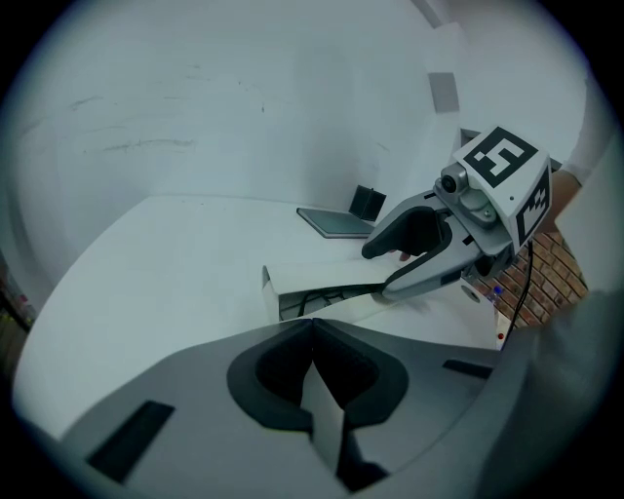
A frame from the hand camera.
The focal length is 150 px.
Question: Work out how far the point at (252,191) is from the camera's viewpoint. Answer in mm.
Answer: Approximately 405 mm.

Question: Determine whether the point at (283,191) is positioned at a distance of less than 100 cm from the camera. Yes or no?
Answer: yes

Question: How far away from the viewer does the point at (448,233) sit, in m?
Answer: I'd say 0.108 m.

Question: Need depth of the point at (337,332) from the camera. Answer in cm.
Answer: Its depth is about 8.1 cm.

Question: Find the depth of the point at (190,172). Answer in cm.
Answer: Depth: 29.9 cm.

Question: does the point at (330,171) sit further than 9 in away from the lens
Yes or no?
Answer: yes

